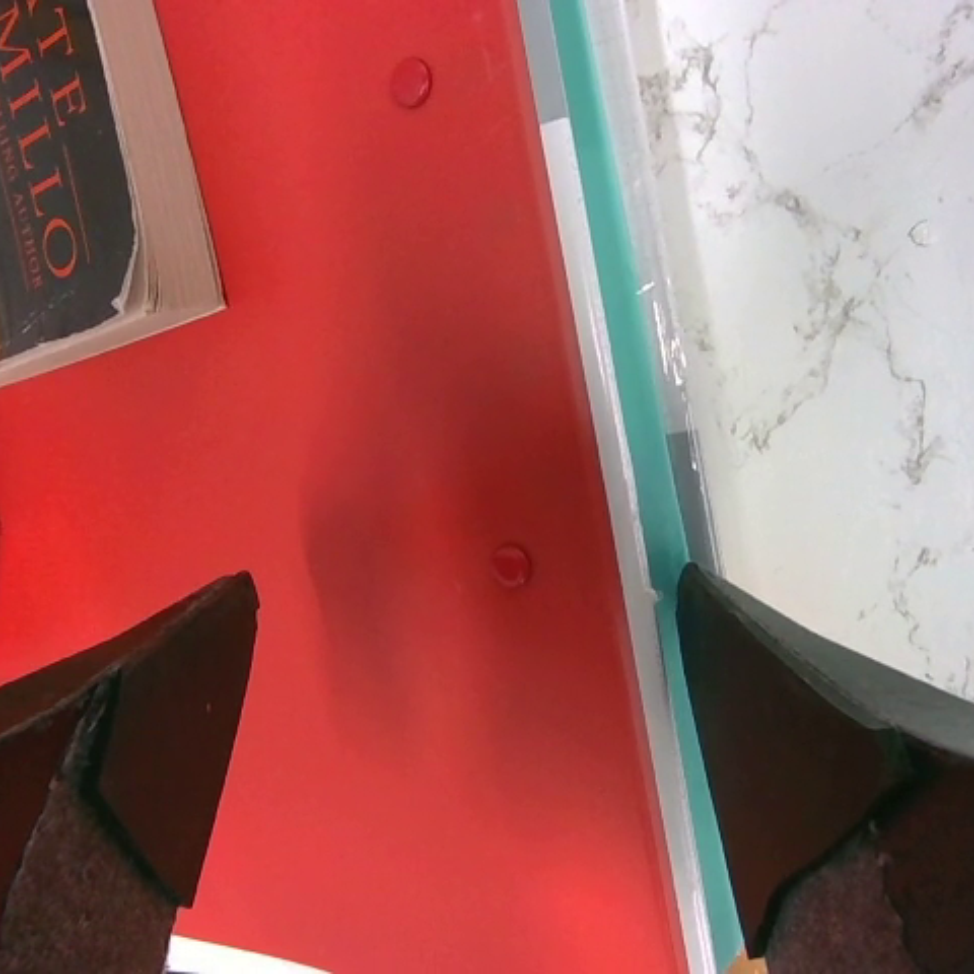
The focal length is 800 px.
Q1. Sideways bump of the book with the gripper: trailing edge is right or left, camera view?
A1. right

Q2. In the camera image, if the gripper moves a little to the left, is it moving away from or toward the book?
A2. toward

